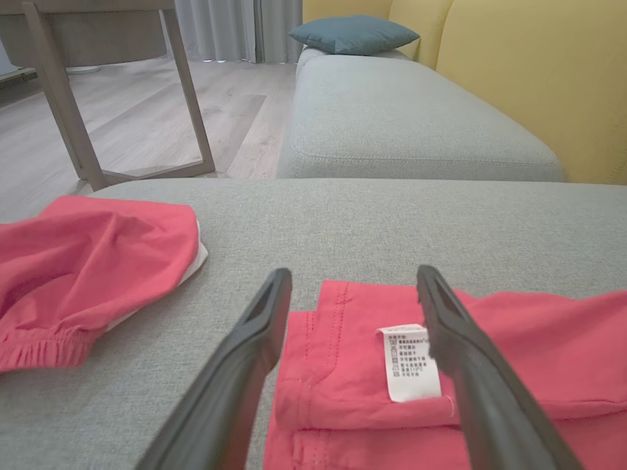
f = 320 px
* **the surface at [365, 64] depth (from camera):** 48.1 inches
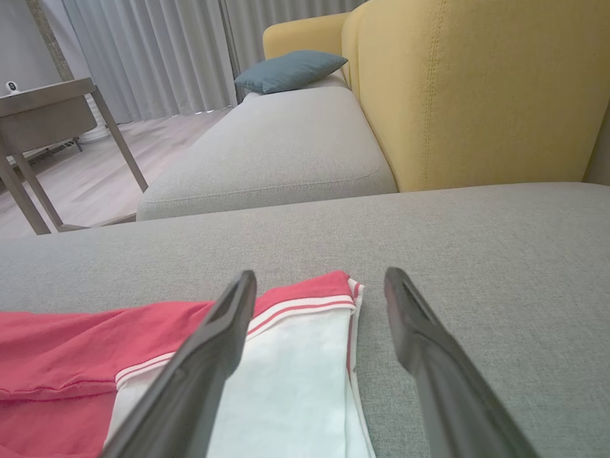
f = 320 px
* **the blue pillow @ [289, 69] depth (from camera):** 64.3 inches
